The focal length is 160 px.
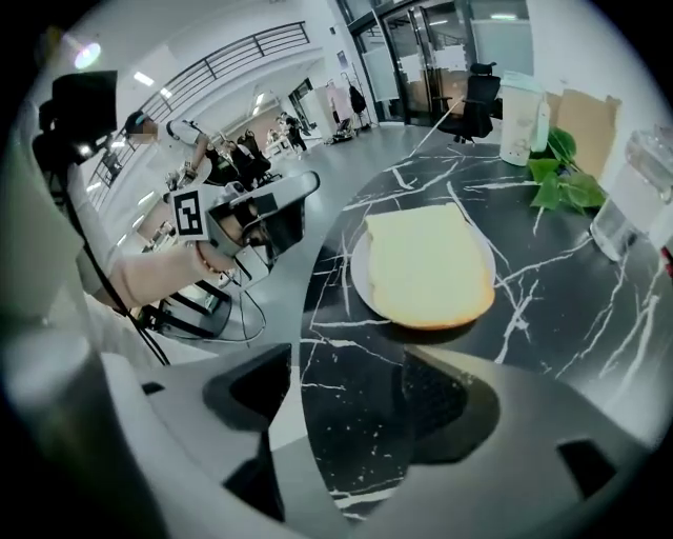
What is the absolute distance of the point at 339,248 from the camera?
22.1 centimetres

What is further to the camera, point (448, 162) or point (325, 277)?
point (448, 162)

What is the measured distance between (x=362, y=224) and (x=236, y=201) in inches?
6.74

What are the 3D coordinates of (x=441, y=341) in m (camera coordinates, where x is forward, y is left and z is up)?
(0.117, -0.086, -0.063)

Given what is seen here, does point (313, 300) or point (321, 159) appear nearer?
point (313, 300)

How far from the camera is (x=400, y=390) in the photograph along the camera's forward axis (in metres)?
0.106

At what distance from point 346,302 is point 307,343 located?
61 millimetres

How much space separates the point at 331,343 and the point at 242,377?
112 millimetres

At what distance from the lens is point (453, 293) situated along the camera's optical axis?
13.0cm

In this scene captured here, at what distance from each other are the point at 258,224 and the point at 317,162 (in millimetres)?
3152

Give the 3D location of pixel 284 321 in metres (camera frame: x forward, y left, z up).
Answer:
(1.036, 0.400, -0.369)

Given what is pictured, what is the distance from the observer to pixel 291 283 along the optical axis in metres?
1.201

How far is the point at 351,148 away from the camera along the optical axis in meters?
2.528

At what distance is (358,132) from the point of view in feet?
10.198

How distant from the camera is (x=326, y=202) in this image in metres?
1.689

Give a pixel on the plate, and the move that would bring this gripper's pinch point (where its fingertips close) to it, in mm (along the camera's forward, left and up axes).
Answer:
(358, 278), offset (64, -24, 42)

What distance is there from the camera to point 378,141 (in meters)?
2.374

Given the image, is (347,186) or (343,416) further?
(347,186)

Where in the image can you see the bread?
(430, 262)
